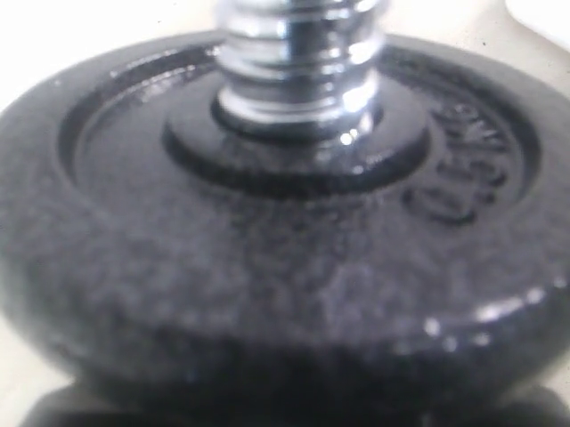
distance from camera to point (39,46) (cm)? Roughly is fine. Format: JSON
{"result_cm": 46}
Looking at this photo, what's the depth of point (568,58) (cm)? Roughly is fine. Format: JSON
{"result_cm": 29}
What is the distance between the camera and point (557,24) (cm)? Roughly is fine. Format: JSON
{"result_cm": 31}
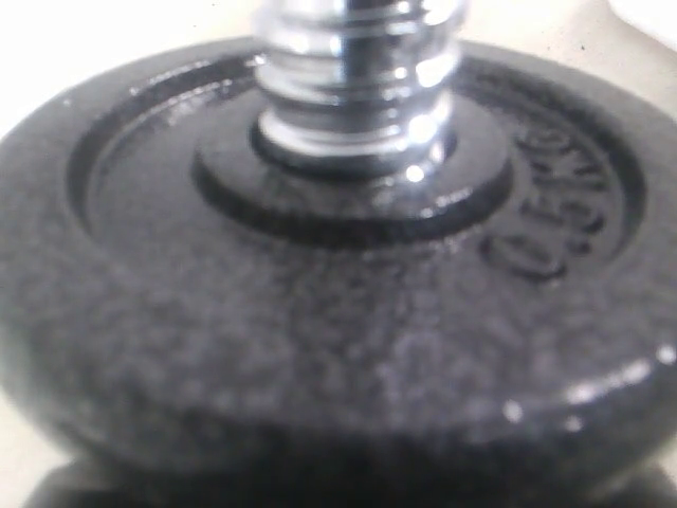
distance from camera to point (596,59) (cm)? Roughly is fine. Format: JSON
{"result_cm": 32}
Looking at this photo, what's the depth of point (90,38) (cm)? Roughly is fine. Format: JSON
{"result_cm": 47}
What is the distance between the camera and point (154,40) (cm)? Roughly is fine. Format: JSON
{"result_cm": 50}
